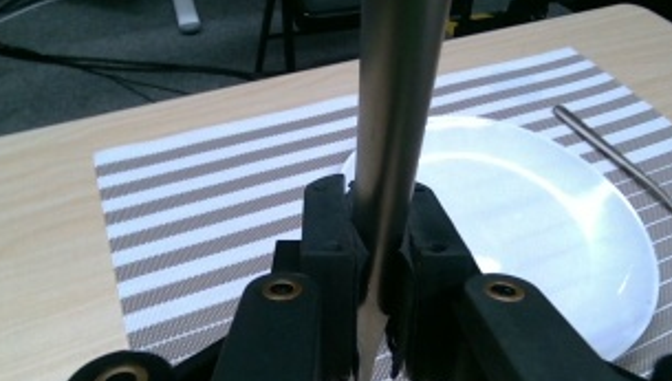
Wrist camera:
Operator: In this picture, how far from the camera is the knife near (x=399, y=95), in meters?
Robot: Around 0.065 meters
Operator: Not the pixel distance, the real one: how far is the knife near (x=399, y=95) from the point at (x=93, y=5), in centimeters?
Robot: Around 200.6 centimeters
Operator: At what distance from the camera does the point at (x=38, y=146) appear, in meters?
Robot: Around 0.347 meters
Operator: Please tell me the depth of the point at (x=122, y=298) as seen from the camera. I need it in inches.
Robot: Around 10.7 inches
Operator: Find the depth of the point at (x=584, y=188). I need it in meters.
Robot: Around 0.334 meters
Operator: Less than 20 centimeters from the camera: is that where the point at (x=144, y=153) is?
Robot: No
